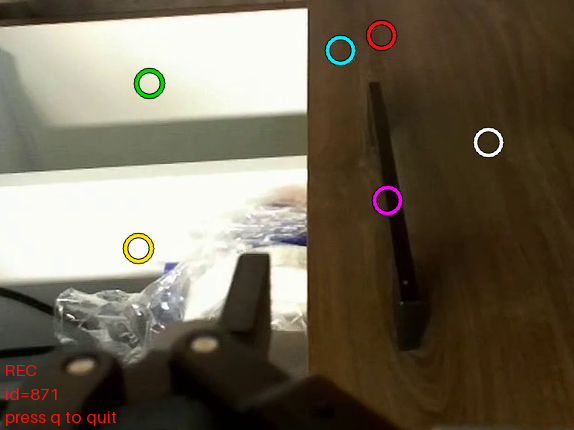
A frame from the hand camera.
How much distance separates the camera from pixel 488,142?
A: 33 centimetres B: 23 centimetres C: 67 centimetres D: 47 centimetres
D
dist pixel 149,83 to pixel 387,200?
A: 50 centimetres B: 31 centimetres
A
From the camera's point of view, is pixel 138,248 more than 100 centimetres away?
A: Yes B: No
B
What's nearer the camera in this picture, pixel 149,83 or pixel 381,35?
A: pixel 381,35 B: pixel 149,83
A
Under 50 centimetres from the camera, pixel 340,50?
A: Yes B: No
B
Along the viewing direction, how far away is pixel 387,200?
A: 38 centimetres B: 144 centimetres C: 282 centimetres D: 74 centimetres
A
